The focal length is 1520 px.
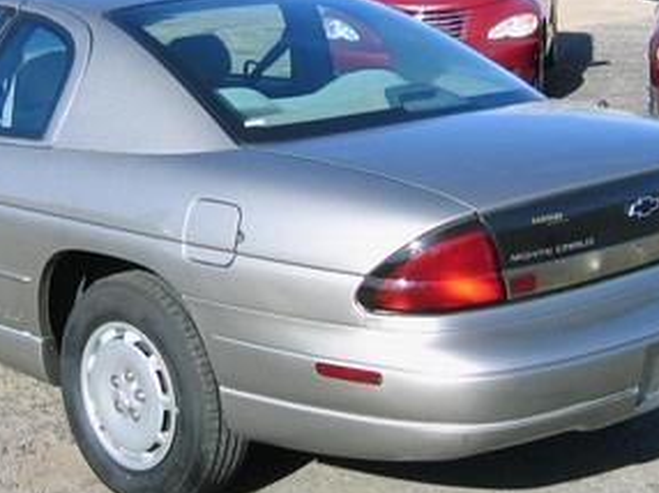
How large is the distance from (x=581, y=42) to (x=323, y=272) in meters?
13.7

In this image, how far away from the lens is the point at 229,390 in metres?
4.26

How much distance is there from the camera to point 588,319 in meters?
4.21

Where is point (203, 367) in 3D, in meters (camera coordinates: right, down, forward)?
(-0.35, 0.34, 4.29)

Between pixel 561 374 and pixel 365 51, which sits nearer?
pixel 561 374

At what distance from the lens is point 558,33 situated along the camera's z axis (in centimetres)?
1822

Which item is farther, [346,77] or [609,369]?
[346,77]

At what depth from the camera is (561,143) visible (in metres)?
4.52

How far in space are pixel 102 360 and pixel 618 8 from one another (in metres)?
18.0

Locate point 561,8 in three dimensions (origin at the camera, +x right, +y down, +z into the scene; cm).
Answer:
(323, -334, 2149)

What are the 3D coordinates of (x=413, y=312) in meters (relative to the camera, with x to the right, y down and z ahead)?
(0.22, 0.17, 3.99)

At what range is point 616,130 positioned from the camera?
478 cm

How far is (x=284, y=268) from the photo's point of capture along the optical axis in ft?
13.3

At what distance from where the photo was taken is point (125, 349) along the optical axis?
452cm

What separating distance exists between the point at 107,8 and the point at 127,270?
945mm

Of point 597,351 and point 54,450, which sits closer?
point 597,351

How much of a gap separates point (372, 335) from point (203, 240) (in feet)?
1.86

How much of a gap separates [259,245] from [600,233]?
0.94m

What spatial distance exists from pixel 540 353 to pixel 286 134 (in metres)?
1.00

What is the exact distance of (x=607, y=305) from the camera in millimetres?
4276

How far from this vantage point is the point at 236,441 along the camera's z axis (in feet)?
14.3
